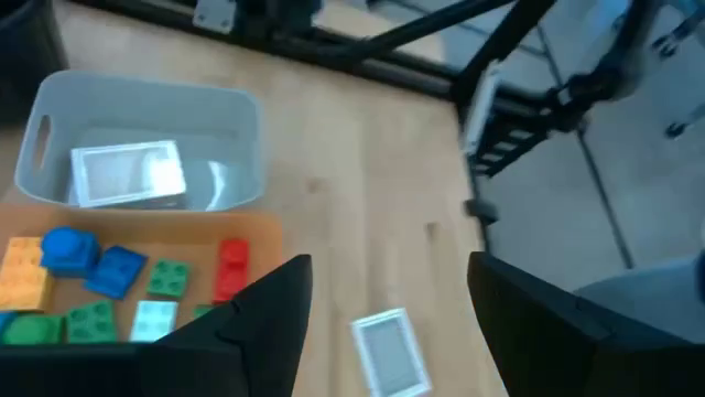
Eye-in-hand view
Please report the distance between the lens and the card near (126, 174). 349 mm
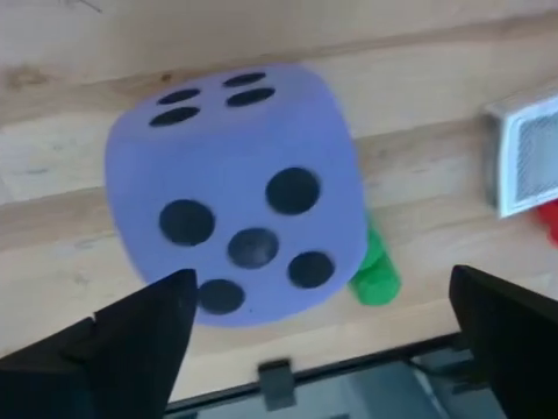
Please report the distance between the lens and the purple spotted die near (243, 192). 109 mm
